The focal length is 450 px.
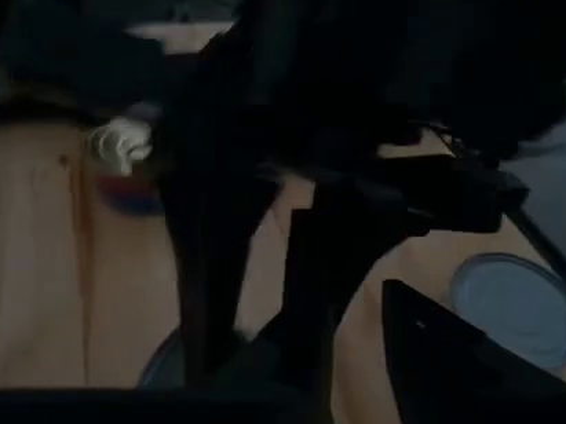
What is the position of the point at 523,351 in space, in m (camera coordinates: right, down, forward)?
(0.139, 0.081, 0.243)

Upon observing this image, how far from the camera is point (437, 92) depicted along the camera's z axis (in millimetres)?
101

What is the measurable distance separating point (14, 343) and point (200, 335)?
0.187 metres

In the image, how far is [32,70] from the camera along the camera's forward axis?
9.7cm

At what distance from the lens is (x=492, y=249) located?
0.340 metres

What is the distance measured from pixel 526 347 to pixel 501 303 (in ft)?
0.102

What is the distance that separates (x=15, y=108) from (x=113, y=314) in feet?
0.796

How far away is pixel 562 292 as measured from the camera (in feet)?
0.891

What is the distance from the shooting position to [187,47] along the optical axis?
1.717 ft

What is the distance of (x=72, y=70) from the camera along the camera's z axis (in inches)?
4.01

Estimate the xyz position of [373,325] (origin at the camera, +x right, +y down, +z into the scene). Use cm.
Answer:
(6.0, 7.5, 28.7)

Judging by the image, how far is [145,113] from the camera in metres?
0.116

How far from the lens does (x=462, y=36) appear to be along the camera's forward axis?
0.310 ft

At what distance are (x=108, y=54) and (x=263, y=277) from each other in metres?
0.222

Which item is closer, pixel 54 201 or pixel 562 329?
pixel 562 329

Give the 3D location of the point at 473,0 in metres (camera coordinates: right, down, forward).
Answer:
(0.040, -0.045, 0.092)

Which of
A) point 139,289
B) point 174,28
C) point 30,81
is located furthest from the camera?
point 174,28

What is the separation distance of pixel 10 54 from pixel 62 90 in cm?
1.1

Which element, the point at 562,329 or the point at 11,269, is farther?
the point at 11,269

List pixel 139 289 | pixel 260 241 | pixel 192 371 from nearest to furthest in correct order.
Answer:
pixel 192 371 → pixel 139 289 → pixel 260 241

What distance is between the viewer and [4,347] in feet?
0.878

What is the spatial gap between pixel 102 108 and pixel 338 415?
209 millimetres

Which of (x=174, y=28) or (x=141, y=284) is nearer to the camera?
(x=141, y=284)
